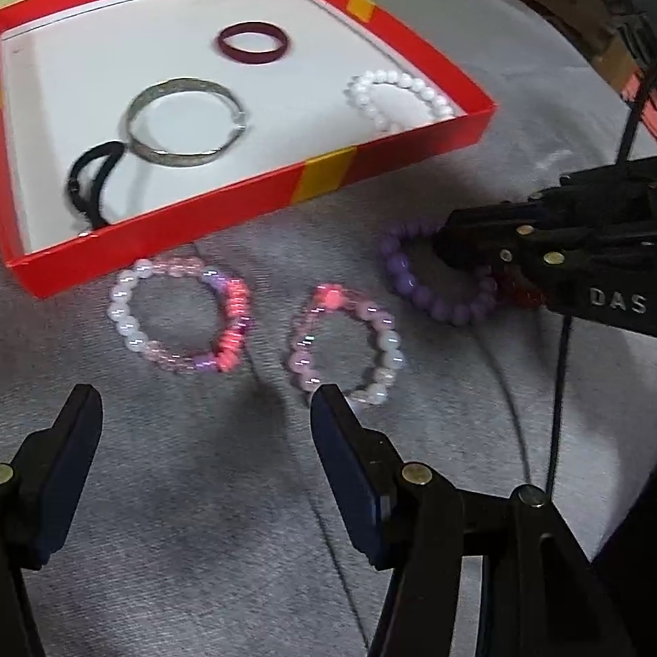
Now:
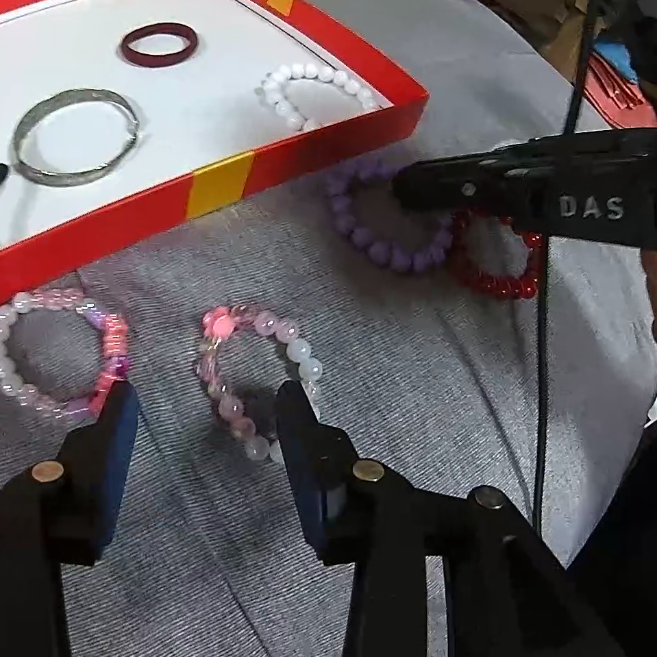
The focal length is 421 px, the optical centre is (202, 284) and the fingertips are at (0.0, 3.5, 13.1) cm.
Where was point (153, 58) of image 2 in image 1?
[248, 55]
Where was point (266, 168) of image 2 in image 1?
[362, 163]
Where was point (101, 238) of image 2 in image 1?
[217, 214]
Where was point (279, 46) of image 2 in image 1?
[362, 52]
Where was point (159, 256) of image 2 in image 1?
[270, 234]
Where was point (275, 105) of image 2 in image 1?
[364, 107]
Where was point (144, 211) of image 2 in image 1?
[257, 193]
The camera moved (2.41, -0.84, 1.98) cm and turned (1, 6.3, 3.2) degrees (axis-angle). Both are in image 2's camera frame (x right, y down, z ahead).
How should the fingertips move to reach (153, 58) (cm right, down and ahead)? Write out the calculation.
Same point in image 1: (248, 55)
Lens distortion: too large to triangulate
Depth by eye ≈ 21.4 cm
Right of the camera ≈ -2.8 cm
Down from the camera ≈ -12.9 cm
Offset = (right, down, depth) - fingertips = (-2.8, -12.9, 21.4) - (0.0, 3.5, 13.1) = (-2.8, -16.4, 8.3) cm
Would the fingertips close on that exact spot? no
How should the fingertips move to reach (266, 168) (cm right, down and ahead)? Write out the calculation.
Same point in image 1: (362, 163)
Lens distortion: too large to triangulate
Depth by eye ≈ 16.6 cm
Right of the camera = (x - centre x) · depth / focal length = (266 - 202) · 16.6 / 421 = 2.5 cm
Down from the camera = (y - centre y) · depth / focal length = (168 - 284) · 16.6 / 421 = -4.6 cm
Offset = (right, down, depth) - fingertips = (2.5, -4.6, 16.6) - (0.0, 3.5, 13.1) = (2.5, -8.1, 3.5) cm
Would the fingertips close on that exact spot? no
